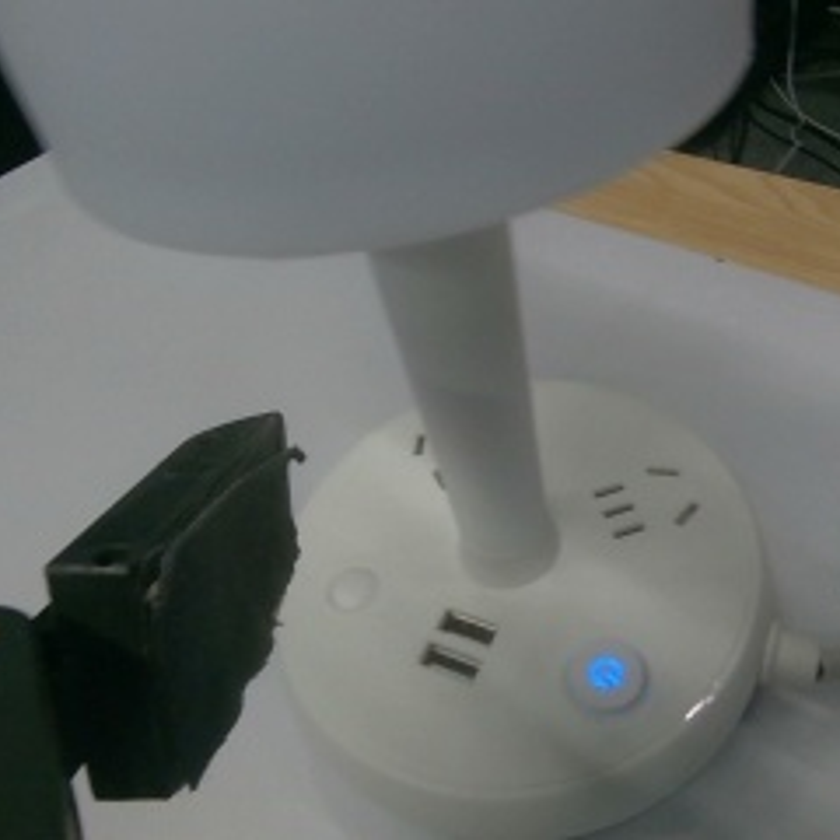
(1) What's the length of the vector from the round button at pixel (607,666) to the lamp at pixel (526,614)?
Options: 1 centimetre | 2 centimetres
Solution: 2 centimetres
(2) Out of the lamp and the round shade, which is closer in?
Options: the round shade | the lamp
Solution: the round shade
